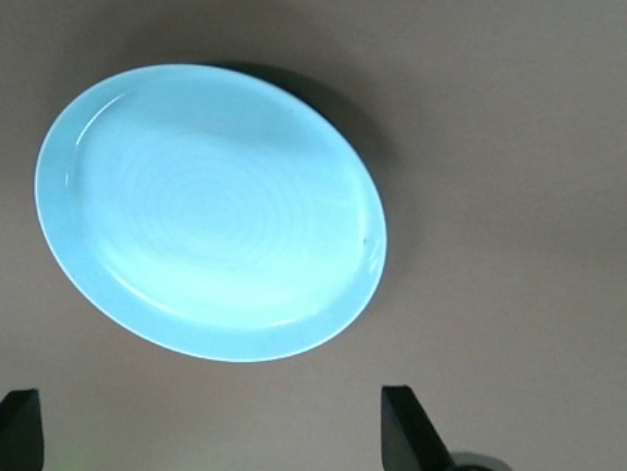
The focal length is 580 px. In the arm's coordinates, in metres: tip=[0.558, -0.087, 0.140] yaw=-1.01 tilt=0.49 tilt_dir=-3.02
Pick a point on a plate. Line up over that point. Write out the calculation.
Plate: pixel (207, 207)
Going straight down, the gripper lands at: (287, 158)
Offset right in the picture ~ -0.042 m
Offset up in the picture ~ -0.035 m
Picture right, in the arm's axes = (cos(yaw), sin(yaw)) = (cos(-1.01), sin(-1.01)) = (0.532, -0.847)
Picture up, in the arm's axes = (-sin(yaw), cos(yaw)) = (0.847, 0.532)
Move = offset right * picture right + offset up * picture up = -0.042 * (0.532, -0.847) + (-0.035) * (0.847, 0.532) = (-0.052, 0.017) m
Target = tip + move = (0.558, -0.087) + (-0.052, 0.017) = (0.506, -0.070) m
Length of the move = sqrt((-0.052)**2 + 0.017**2) = 0.055 m
Lined up before moving (within 0.02 m)? 0.055 >= 0.02, so no
